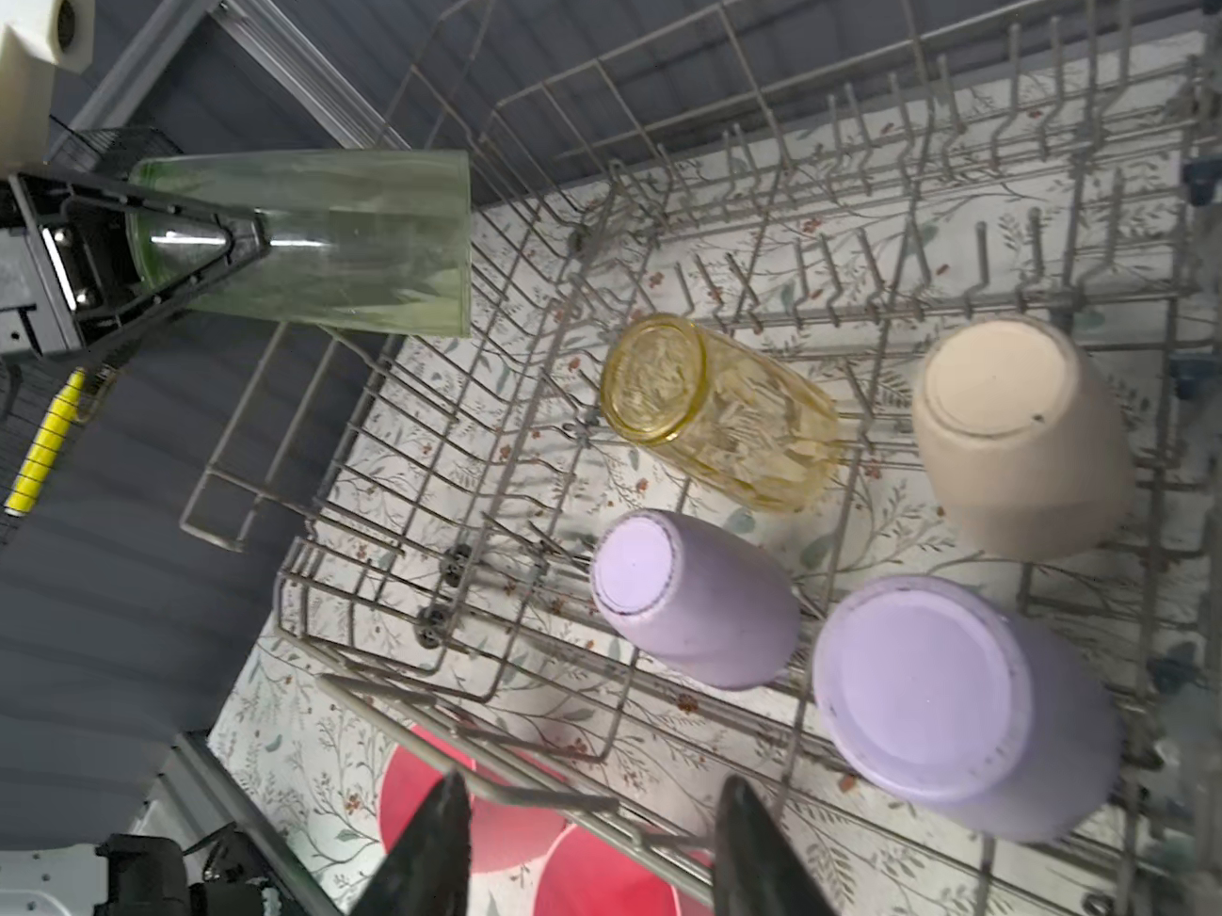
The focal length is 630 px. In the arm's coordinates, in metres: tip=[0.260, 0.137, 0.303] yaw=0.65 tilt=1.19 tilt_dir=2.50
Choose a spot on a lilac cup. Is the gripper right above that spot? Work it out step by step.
Lilac cup: pixel (965, 707)
Going straight down, the gripper lands at: (944, 897)
Gap right in the picture: about 0.046 m
Gap up in the picture: about 0.034 m
Picture right, in the arm's axes = (cos(yaw), sin(yaw)) = (cos(0.65), sin(0.65)) = (0.796, 0.605)
Picture up, in the arm's axes = (-sin(yaw), cos(yaw)) = (-0.605, 0.796)
Move = gap right * picture right + gap up * picture up = 0.046 * (0.796, 0.605) + 0.034 * (-0.605, 0.796) = (0.016, 0.055) m
Goal = tip + move = (0.260, 0.137) + (0.016, 0.055) = (0.276, 0.192) m
Length of the move = sqrt(0.016^2 + 0.055^2) = 0.057 m
Lined up (within 0.02 m)? 0.057 >= 0.02, so no
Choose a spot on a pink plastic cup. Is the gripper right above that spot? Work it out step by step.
Pink plastic cup: pixel (513, 832)
Going straight down, the gripper lands at: (944, 897)
Gap right in the picture: about -0.217 m
Gap up in the picture: about 0.035 m
Picture right, in the arm's axes = (cos(yaw), sin(yaw)) = (cos(0.65), sin(0.65)) = (0.796, 0.605)
Picture up, in the arm's axes = (-sin(yaw), cos(yaw)) = (-0.605, 0.796)
Move = gap right * picture right + gap up * picture up = -0.217 * (0.796, 0.605) + 0.035 * (-0.605, 0.796) = (-0.194, -0.103) m
Goal = tip + move = (0.260, 0.137) + (-0.194, -0.103) = (0.066, 0.034) m
Length of the move = sqrt((-0.194)^2 + (-0.103)^2) = 0.220 m
Lined up (within 0.02 m)? 0.220 >= 0.02, so no
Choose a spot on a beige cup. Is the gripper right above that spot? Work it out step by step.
Beige cup: pixel (1015, 412)
Going straight down, the gripper lands at: (944, 897)
Gap right in the picture: about 0.089 m
Gap up in the picture: about 0.125 m
Picture right, in the arm's axes = (cos(yaw), sin(yaw)) = (cos(0.65), sin(0.65)) = (0.796, 0.605)
Picture up, in the arm's axes = (-sin(yaw), cos(yaw)) = (-0.605, 0.796)
Move = gap right * picture right + gap up * picture up = 0.089 * (0.796, 0.605) + 0.125 * (-0.605, 0.796) = (-0.005, 0.153) m
Goal = tip + move = (0.260, 0.137) + (-0.005, 0.153) = (0.255, 0.290) m
Length of the move = sqrt((-0.005)^2 + 0.153^2) = 0.153 m
Lined up (within 0.02 m)? 0.153 >= 0.02, so no
